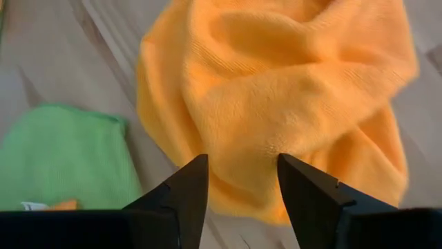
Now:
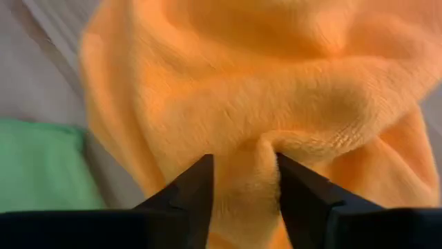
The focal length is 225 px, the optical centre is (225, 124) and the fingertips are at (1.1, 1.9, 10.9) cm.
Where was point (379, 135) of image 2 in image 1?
[359, 126]
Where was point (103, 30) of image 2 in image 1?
[157, 41]
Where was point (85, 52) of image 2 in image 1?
[144, 57]
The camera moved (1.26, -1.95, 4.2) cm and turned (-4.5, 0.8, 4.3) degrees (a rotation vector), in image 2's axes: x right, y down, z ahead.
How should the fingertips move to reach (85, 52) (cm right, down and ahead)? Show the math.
Same point in image 1: (144, 57)
Lens distortion: small
Without the rotation = (144, 57) rotated by (4.5, -0.8, -4.3) degrees = (133, 44)
Parallax in x = 133 - 85 = 48 px
Pixels from centre = 133 - 225 = -92 px
Depth = (focal length × move right - pixels from centre × move ahead) / parallax = (225 × 1.26 - (-92) × 4.2) / 48 = (283.5 - (-386.4)) / 48 = 669.9 / 48 = 14.0 cm
Right of the camera = (x - centre x) × depth / focal length = (85 - 225) × 14.0 / 225 = -8.7 cm
Down from the camera = (y - centre y) × depth / focal length = (52 - 124) × 14.0 / 225 = -4.5 cm
From the fingertips = (right, down, depth) - fingertips = (-8.7, -4.5, 14.0) - (1.1, 1.9, 10.9) = (-9.8, -6.4, 3.1) cm
Would closing now pinch that exact spot? no
